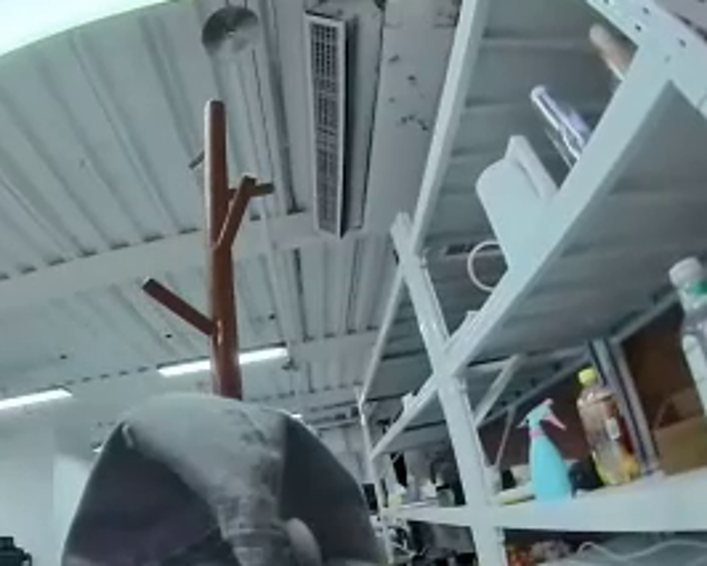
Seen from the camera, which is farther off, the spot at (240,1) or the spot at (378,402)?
the spot at (378,402)

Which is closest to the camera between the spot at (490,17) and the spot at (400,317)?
the spot at (490,17)

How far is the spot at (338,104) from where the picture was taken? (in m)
1.68 m

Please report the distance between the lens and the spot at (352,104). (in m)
1.76 m

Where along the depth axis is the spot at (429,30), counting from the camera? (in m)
1.43 m

